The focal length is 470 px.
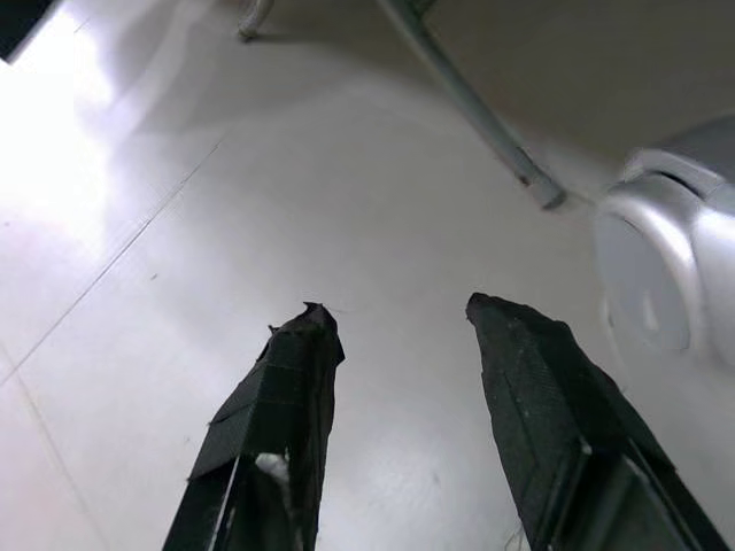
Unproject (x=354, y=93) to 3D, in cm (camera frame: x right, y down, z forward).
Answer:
(-2.5, -28.0, 71.7)

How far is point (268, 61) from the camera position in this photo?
79.1 cm

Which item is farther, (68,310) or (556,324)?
(68,310)

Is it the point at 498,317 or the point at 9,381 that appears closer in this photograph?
the point at 498,317

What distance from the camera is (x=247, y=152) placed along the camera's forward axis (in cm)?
74.3

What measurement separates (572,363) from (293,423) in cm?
4.2

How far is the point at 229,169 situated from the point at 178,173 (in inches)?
3.33

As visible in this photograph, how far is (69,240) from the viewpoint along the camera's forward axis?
760mm

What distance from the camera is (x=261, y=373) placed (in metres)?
0.073

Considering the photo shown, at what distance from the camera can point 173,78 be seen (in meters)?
0.837

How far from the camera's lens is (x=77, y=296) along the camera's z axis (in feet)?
2.301

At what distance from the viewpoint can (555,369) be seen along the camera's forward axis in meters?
0.067

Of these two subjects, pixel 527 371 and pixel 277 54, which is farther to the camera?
pixel 277 54

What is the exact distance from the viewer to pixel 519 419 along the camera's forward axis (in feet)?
0.243

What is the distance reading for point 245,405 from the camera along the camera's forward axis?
69mm

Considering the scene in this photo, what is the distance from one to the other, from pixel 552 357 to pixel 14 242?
975mm

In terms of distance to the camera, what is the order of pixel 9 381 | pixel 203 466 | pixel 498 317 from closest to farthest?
1. pixel 203 466
2. pixel 498 317
3. pixel 9 381

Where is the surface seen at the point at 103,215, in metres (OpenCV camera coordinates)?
(-0.443, -0.099, 0.770)

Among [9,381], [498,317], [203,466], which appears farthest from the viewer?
[9,381]

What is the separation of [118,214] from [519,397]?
81.3 cm

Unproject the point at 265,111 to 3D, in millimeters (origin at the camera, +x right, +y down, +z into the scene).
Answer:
(-171, -266, 758)

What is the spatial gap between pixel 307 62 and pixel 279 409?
79.8 cm

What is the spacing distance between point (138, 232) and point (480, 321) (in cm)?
74.2
